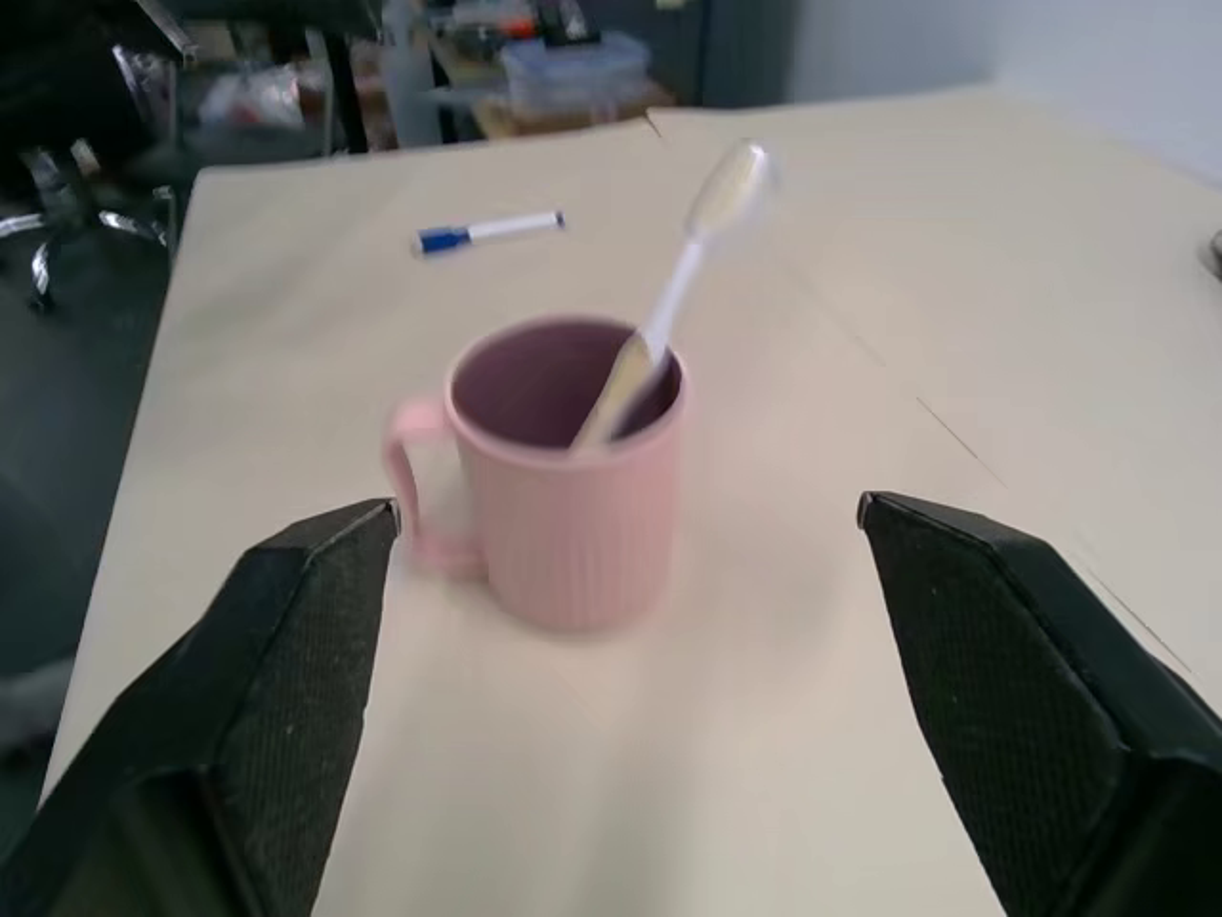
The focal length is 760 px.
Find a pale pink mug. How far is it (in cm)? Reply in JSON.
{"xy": [575, 530], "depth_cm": 24.3}
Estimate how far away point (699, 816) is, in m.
0.24
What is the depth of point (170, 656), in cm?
6.4
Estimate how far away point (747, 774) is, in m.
0.25
